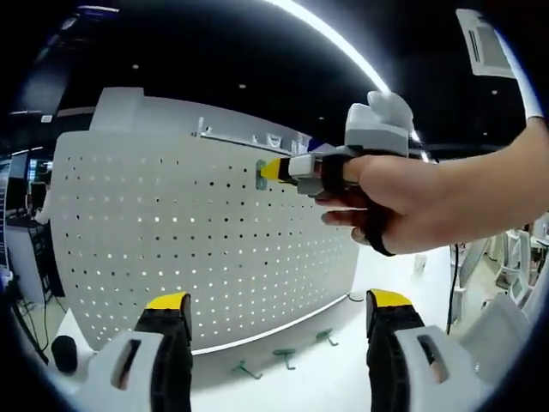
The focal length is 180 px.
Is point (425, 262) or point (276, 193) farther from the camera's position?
point (425, 262)

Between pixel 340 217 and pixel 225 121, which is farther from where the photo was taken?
pixel 225 121

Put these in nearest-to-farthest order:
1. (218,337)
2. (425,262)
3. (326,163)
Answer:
(326,163)
(218,337)
(425,262)

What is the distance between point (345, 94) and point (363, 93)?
30.8 cm

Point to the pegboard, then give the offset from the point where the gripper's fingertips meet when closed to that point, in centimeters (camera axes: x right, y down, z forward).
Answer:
[171, 240], offset (-14.2, -0.8, 9.3)

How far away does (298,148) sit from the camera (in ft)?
9.345

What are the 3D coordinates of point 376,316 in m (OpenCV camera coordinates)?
(0.051, 0.055, 0.071)

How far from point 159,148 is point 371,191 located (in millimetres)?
249

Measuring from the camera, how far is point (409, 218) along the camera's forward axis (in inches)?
4.34

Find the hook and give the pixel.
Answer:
(261,176)

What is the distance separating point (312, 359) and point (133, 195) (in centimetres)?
40.1

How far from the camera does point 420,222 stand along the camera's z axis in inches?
3.98

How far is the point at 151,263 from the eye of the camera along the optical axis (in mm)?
199

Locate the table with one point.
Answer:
(344, 377)

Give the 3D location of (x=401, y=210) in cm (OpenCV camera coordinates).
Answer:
(9.5, 0.1, 11.5)

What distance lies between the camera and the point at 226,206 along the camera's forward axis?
10.33 inches

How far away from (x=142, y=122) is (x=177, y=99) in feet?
2.115

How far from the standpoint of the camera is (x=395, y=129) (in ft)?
0.435

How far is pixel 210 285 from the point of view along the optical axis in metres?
0.256

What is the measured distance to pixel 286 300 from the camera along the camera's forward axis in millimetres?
354
